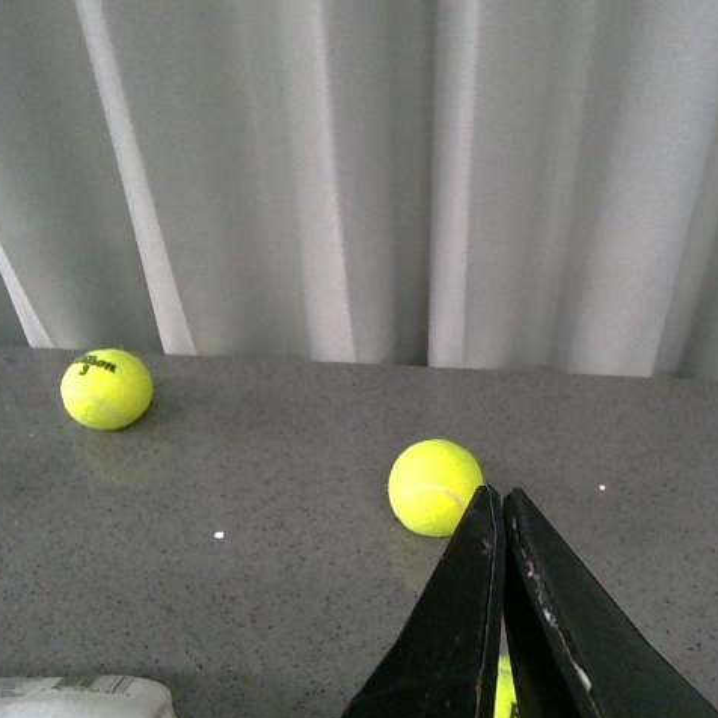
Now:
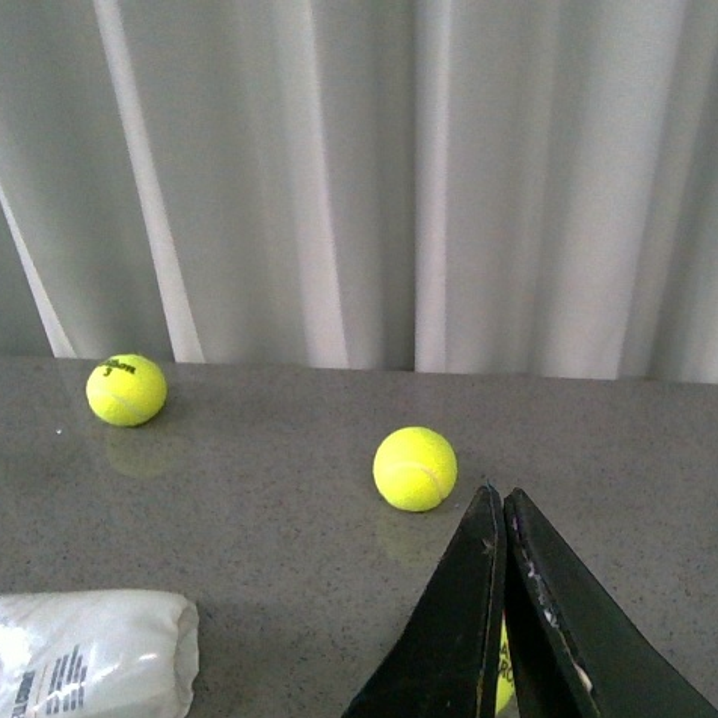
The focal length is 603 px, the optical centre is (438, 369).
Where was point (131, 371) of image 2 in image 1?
[111, 369]
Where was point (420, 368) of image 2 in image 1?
[434, 362]
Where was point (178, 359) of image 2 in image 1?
[167, 350]
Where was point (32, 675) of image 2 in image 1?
out of view
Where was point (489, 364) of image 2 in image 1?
[510, 358]
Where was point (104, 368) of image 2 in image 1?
[81, 366]
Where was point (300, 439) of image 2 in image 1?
[303, 446]
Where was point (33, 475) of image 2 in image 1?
[1, 489]
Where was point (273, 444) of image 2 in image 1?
[273, 452]
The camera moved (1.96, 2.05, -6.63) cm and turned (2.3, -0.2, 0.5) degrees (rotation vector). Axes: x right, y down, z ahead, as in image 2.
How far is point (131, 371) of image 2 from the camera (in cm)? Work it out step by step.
In image 1: (111, 369)
Lens distortion: small
Without the rotation = (111, 369) rotated by (-2.3, 0.2, -0.5) degrees = (114, 396)
Shift in y = 396 - 371 = 25 px
Pixels from centre = 396 - 369 = 27 px
Depth = (focal length * move down - pixels from centre * move ahead) / shift = (603 * 2.05 - 27 * (-6.63)) / 25 = (1236.15 - (-179.01)) / 25 = 1415.16 / 25 = 56.6 cm
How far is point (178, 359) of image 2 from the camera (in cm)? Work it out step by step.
In image 1: (167, 350)
Lens distortion: small
Without the rotation = (167, 350) rotated by (-2.3, 0.2, -0.5) degrees = (170, 377)
Shift in y = 377 - 359 = 18 px
Pixels from centre = 377 - 369 = 8 px
Depth = (focal length * move down - pixels from centre * move ahead) / shift = (603 * 2.05 - 8 * (-6.63)) / 18 = (1236.15 - (-53.04)) / 18 = 1289.19 / 18 = 71.6 cm
